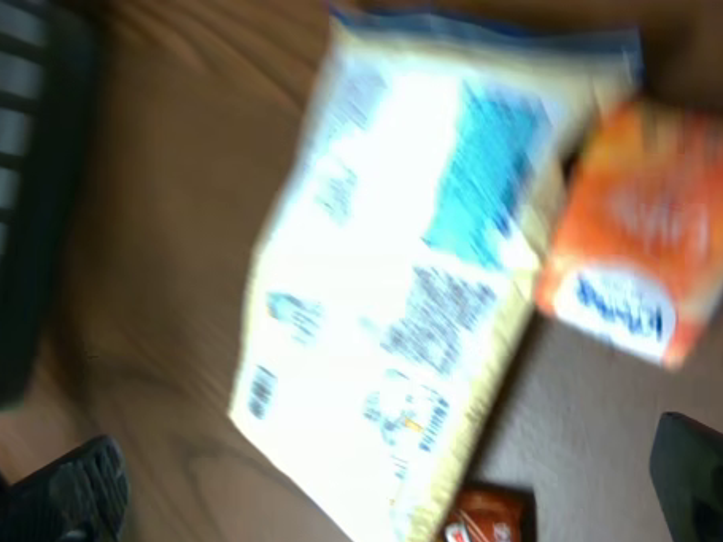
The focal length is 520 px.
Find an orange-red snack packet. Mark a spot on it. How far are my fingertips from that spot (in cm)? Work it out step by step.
Where the fingertips would meet: at (374, 473), depth ~ 9.5 cm
Orange-red snack packet: at (677, 175), depth ~ 15.3 cm
Ahead = object depth - fingertip depth = 15.3 - 9.5 = 5.8 cm
Right of the fingertips ~ 9.1 cm
Down from the fingertips ~ -6.7 cm
Straight-line distance = sqrt(ahead**2 + right**2 + down**2) = sqrt(5.8**2 + 9.1**2 + (-6.7)**2) = 12.7 cm
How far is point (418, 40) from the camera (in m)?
0.203
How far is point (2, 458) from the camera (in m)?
0.443
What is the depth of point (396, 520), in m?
0.203
